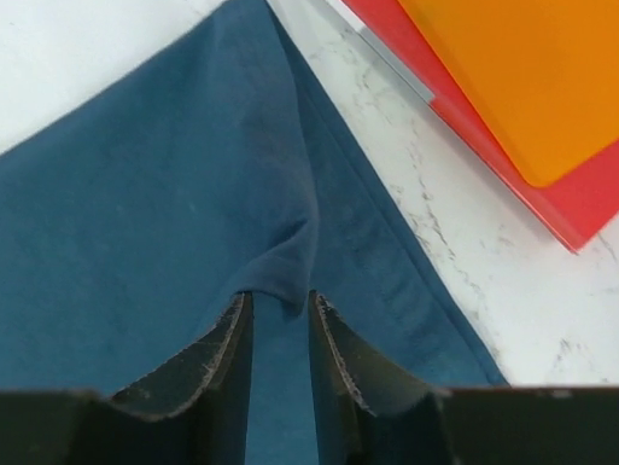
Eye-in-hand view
Prompt: To tow the cloth seen at <211, 178> further from the centre of the photo, which side of it should the rope be tied to, right or left?
Response: left

Prompt: After a vertical cut through the gripper's center, which piece, right or left, should I keep to hold on to the red folder seen at <584, 201>?
Response: right

Prompt: If the gripper moved sideways into the red folder seen at <584, 201>, which side of the gripper, right or left, would trail behind the contact, as the camera sees it?
Response: left

